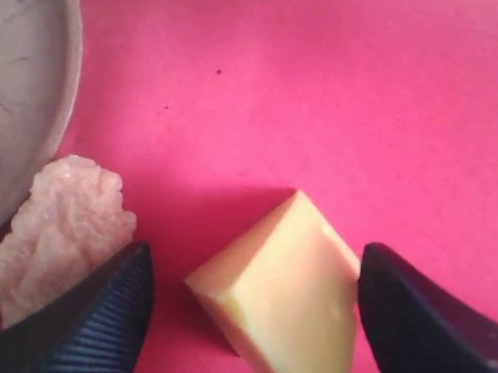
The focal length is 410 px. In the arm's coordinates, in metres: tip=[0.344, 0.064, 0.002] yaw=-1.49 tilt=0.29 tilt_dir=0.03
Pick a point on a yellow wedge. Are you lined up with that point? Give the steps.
Yellow wedge: at (281, 295)
Where the gripper would land: (259, 273)
Offset right in the picture: about 0.005 m
Offset up in the picture: about 0.002 m
Picture right, in the arm's axes = (cos(yaw), sin(yaw)) = (cos(-1.49), sin(-1.49)) = (0.081, -0.997)
Picture up, in the arm's axes = (-sin(yaw), cos(yaw)) = (0.997, 0.081)
Move = offset right * picture right + offset up * picture up = 0.005 * (0.081, -0.997) + 0.002 * (0.997, 0.081) = (0.002, -0.005) m
Target = tip + move = (0.344, 0.064) + (0.002, -0.005) = (0.346, 0.059) m
Length of the move = sqrt(0.002^2 + (-0.005)^2) = 0.005 m
Lined up (within 0.02 m)? 0.005 < 0.02, so yes
